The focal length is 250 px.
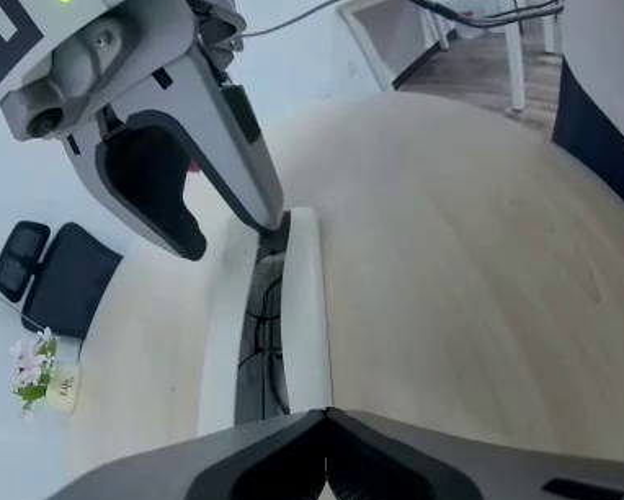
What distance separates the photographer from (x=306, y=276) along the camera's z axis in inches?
5.54

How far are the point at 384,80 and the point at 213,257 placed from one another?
189.6 cm

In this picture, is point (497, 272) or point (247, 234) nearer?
point (497, 272)

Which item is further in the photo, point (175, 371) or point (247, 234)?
point (175, 371)

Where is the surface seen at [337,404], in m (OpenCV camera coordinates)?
(0.013, 0.077, 0.108)

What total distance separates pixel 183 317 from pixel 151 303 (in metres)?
0.122

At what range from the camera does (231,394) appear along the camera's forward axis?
4.54 inches

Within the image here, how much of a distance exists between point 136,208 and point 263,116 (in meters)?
1.373

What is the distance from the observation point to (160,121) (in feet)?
0.312

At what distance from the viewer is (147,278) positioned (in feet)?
1.213

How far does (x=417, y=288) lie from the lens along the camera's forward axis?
115mm

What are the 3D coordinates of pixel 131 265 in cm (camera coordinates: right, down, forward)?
(-41.6, 2.4, 49.9)

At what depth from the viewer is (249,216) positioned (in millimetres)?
123

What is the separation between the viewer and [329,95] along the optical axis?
4.823 ft

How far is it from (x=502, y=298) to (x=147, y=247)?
57.7 centimetres

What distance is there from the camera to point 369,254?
14.3 cm

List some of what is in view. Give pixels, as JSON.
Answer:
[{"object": "glasses", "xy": [268, 335]}]
